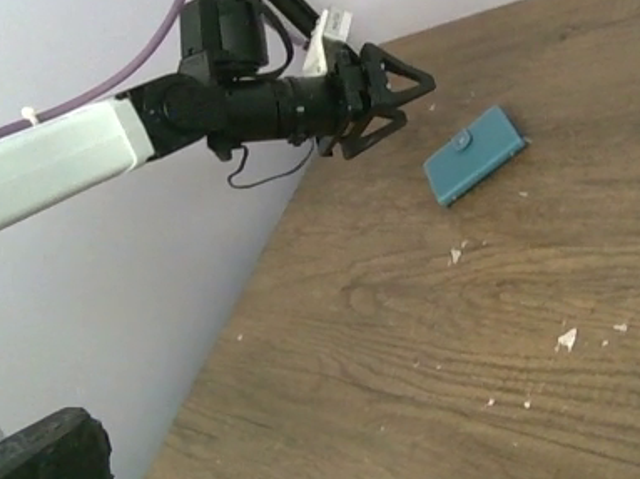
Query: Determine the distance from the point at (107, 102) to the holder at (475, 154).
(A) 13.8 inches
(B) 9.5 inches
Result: A
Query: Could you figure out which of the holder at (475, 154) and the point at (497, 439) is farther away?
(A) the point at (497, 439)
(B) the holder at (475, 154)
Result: B
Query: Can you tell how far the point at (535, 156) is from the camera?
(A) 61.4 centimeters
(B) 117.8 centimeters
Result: A
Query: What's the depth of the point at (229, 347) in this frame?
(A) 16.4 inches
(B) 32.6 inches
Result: B
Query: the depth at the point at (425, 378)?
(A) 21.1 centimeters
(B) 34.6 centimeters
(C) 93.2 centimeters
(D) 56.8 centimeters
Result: D
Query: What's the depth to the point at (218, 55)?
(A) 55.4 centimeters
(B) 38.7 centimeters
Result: A
